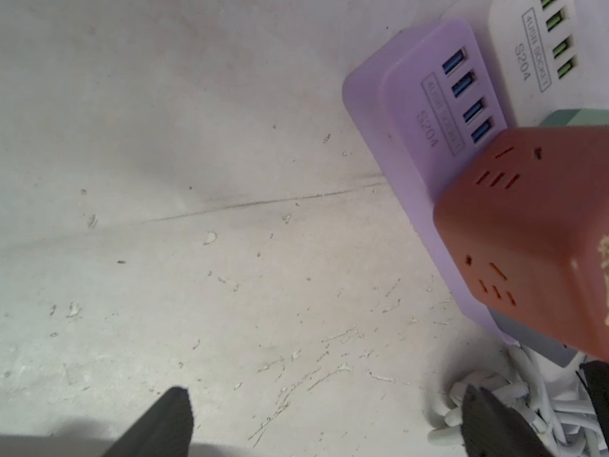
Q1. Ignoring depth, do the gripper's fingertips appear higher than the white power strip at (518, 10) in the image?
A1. No.

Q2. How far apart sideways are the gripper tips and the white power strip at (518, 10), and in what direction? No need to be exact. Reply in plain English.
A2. The sideways correction needed to align the end effector with the white power strip at (518, 10) is 8 centimeters to the right.

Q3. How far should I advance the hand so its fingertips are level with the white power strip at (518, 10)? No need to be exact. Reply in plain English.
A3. Counting only the direction the gripper points, the white power strip at (518, 10) is ahead of the jaw tips by 11 centimeters.

